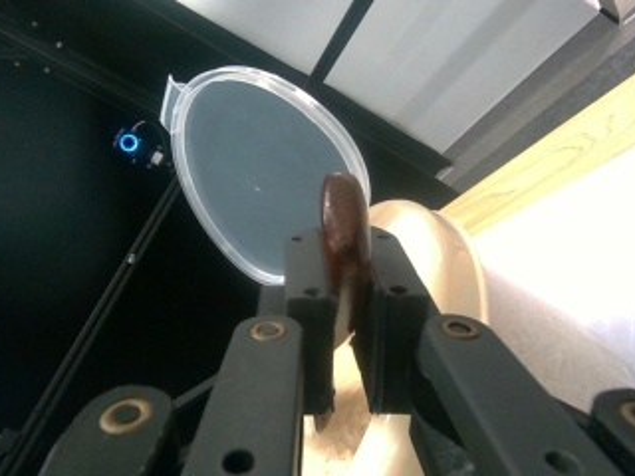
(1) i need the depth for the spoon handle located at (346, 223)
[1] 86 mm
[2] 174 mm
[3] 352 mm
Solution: [1]
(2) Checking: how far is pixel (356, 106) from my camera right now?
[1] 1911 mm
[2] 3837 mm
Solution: [1]
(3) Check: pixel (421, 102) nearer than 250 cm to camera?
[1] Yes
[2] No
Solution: [1]
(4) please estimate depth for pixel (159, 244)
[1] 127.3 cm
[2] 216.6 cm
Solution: [1]
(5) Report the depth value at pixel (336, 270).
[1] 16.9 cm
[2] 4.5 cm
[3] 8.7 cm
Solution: [3]
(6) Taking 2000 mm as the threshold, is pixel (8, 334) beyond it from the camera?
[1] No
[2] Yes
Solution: [1]
